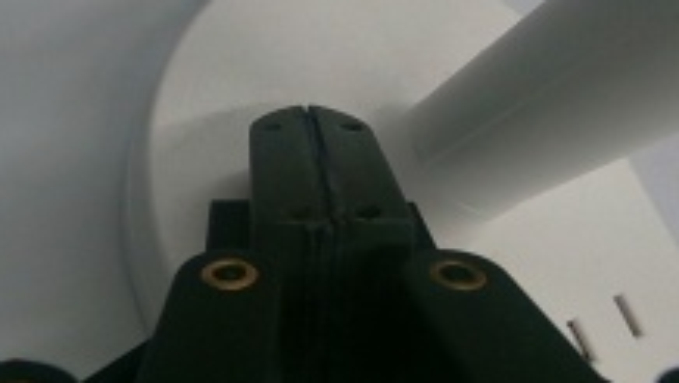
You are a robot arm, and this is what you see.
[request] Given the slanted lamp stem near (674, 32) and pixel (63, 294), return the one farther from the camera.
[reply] pixel (63, 294)
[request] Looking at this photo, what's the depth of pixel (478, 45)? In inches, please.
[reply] 5.5 in
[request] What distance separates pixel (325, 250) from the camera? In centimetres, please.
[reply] 7.7 cm
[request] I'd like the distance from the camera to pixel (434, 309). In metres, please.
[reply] 0.070 m
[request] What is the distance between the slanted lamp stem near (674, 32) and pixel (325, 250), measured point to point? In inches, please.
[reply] 1.6 in
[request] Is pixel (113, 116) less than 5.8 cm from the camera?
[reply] no
